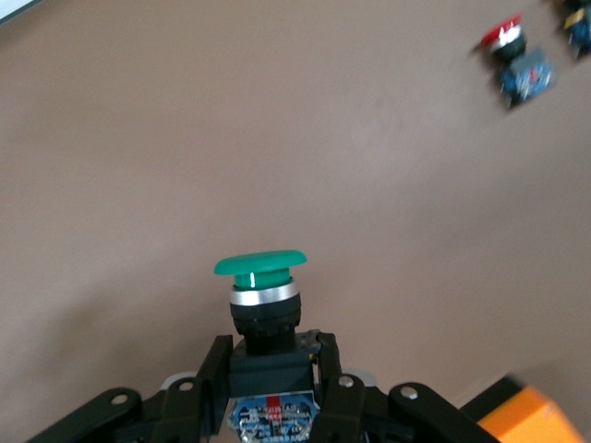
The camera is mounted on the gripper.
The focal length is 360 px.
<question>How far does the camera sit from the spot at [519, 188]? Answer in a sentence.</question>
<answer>It's roughly 37.2cm from the lens.</answer>
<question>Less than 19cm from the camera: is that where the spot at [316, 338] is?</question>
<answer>yes</answer>
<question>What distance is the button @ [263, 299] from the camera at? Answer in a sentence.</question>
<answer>It's about 14.2cm away.</answer>
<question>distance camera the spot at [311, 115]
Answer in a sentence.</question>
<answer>That's 37.9cm.</answer>
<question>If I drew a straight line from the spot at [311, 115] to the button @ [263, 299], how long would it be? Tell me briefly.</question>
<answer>27.8cm or so.</answer>
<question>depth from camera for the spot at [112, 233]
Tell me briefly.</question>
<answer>Roughly 38.5cm from the viewpoint.</answer>
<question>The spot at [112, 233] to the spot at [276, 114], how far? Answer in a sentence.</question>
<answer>My estimate is 21.9cm.</answer>
